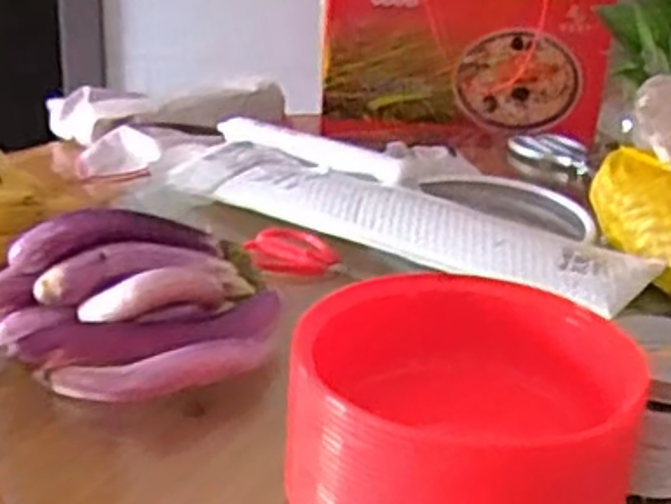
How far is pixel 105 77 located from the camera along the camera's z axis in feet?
5.26

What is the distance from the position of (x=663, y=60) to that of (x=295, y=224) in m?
0.45

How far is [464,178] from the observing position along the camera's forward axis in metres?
1.08

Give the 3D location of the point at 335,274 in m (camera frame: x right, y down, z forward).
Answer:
(0.001, 0.019, 0.845)

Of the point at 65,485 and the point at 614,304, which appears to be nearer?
the point at 65,485

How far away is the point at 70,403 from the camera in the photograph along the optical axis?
68.1cm

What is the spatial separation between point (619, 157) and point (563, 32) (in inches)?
16.49

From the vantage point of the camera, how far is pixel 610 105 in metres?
1.13

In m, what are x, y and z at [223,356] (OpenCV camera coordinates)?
(-0.073, 0.070, 0.668)

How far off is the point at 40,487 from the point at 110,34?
1.08 metres

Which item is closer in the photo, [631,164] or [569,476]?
[569,476]

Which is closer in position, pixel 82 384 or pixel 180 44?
pixel 82 384

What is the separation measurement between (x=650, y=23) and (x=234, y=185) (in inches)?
18.94

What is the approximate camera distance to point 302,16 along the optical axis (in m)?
1.43

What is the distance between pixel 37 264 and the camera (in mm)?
699

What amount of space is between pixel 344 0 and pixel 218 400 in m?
0.73

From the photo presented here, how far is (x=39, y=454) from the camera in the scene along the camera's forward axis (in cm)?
64.7

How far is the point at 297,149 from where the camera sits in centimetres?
106.3

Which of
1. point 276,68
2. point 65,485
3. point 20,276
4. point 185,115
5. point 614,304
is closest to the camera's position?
point 65,485

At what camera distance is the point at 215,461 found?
0.64 metres

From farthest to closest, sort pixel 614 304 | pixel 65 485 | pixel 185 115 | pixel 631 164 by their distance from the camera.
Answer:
pixel 185 115, pixel 631 164, pixel 614 304, pixel 65 485

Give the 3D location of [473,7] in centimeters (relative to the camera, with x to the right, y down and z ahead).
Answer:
(17.8, -31.4, 128.0)

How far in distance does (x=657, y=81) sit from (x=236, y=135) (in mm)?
452
